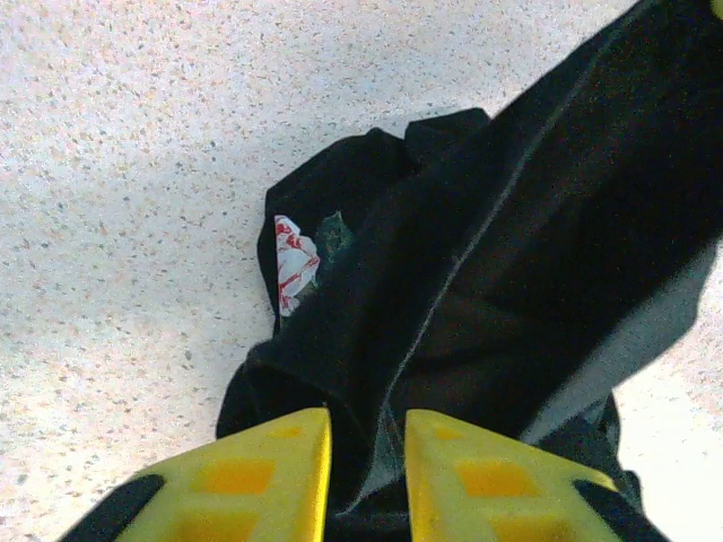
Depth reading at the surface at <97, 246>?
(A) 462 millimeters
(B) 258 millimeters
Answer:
(B)
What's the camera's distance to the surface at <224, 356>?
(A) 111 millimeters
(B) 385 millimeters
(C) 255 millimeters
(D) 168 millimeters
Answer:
(C)
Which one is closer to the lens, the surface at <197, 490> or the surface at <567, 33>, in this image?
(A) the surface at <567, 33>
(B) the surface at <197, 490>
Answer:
(B)
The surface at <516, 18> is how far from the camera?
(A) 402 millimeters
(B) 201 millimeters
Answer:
(A)
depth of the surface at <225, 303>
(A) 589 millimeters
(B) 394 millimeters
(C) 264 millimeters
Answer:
(C)
